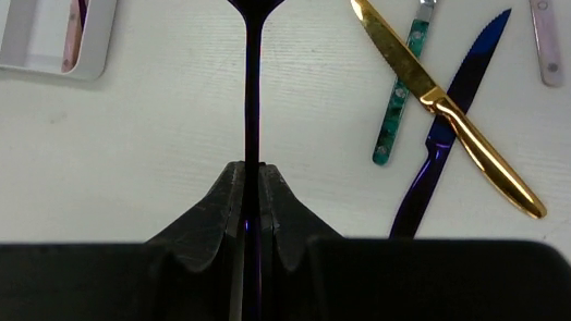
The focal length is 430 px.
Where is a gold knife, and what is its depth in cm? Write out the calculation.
Position in the image: (437, 103)
Edges: (351, 2), (537, 217)
Size in the image = sqrt((537 - 351)**2 + (217 - 2)**2) = 284 px
Physical size ~ 20.9 cm
Distance from the camera = focal length * physical size / size in the image = 430 * 20.9 / 284 = 31.6 cm
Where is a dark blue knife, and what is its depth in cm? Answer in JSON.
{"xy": [469, 76], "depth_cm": 31.7}
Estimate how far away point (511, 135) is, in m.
0.307
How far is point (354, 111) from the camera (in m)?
0.343
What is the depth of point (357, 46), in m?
0.347
